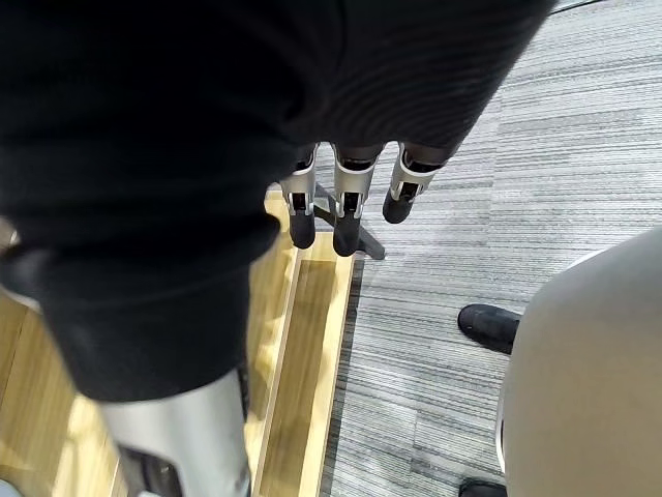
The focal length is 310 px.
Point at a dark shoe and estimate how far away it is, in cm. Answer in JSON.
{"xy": [490, 325], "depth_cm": 48.0}
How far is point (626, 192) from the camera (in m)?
0.460
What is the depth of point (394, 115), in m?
0.063
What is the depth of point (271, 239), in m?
0.055
